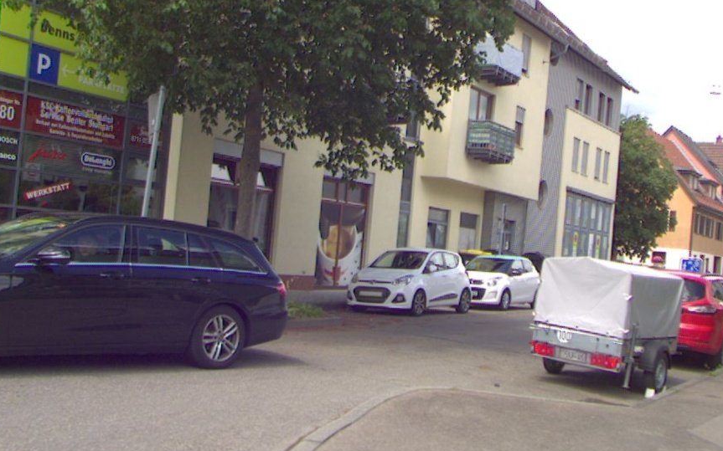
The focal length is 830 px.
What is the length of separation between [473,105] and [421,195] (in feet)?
13.3

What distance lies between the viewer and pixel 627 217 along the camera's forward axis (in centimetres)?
4665

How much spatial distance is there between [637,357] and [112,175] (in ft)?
34.9

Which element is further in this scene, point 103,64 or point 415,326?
point 415,326

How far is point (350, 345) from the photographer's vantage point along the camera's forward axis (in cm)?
1188

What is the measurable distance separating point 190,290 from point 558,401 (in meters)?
3.91

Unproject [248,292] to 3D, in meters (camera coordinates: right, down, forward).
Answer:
(-1.21, 0.69, 8.84)

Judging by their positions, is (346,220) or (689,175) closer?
(346,220)

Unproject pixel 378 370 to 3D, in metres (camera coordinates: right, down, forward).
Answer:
(0.21, 1.68, 9.91)

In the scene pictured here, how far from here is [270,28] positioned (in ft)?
38.1

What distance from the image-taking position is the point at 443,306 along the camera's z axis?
18.9 m

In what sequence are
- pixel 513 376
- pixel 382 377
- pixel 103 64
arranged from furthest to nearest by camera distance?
1. pixel 103 64
2. pixel 513 376
3. pixel 382 377

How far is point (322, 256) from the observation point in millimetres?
21823

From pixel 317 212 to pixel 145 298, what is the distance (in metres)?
13.3

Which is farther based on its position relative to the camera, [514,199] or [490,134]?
[514,199]

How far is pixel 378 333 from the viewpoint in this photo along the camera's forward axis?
13.9m

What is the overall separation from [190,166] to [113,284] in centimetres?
1008

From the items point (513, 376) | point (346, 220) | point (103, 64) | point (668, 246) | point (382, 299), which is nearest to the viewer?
point (513, 376)

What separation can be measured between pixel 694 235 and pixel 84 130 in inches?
1862

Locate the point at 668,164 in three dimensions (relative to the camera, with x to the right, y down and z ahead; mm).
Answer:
(18262, -3491, 49212)

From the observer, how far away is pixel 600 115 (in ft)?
138

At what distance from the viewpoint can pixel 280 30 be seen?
11751 mm

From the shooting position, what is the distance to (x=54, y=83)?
49.6ft
